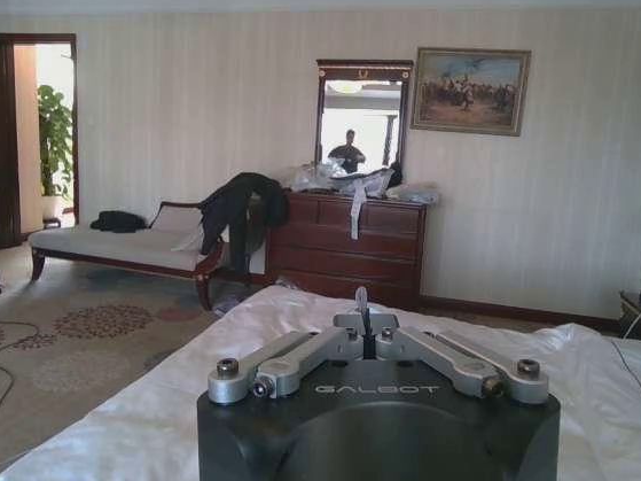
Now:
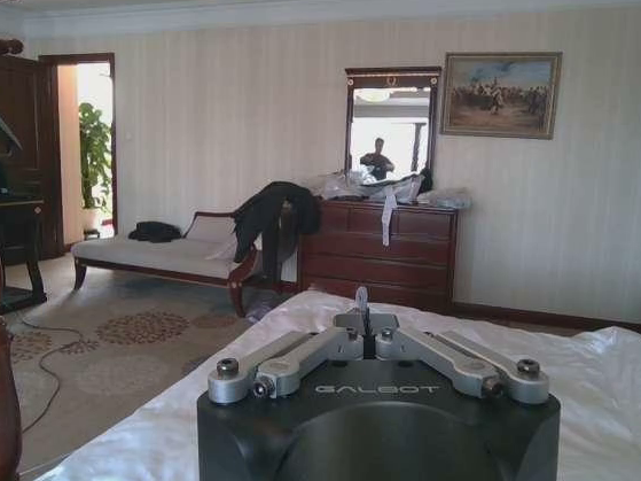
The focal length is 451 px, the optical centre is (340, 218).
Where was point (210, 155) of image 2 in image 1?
[177, 144]
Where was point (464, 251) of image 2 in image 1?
[432, 246]
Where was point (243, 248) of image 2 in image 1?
[210, 240]
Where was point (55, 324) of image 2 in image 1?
[9, 317]
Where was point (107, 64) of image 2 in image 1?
[68, 45]
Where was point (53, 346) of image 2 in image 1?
[6, 340]
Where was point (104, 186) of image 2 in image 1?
[66, 173]
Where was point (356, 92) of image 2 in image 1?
[327, 83]
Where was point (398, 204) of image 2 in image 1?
[367, 198]
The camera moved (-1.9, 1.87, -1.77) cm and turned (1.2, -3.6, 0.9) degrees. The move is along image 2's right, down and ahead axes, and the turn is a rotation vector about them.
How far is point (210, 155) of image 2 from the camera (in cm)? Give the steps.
Same point in image 1: (177, 144)
Lens distortion: small
Corrected for the turn = (177, 144) rotated by (-1.2, 3.6, -0.9) degrees = (208, 157)
Parallax in x = 208 - 210 = -2 px, too small to triangulate
Estimated depth: about 414.1 cm
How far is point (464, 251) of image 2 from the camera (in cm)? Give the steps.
Same point in image 1: (432, 246)
Lens distortion: small
Corrected for the turn = (432, 246) rotated by (-1.2, 3.6, -0.9) degrees = (463, 254)
Parallax in y = 254 - 251 = 3 px, too small to triangulate
Estimated depth: about 355.7 cm
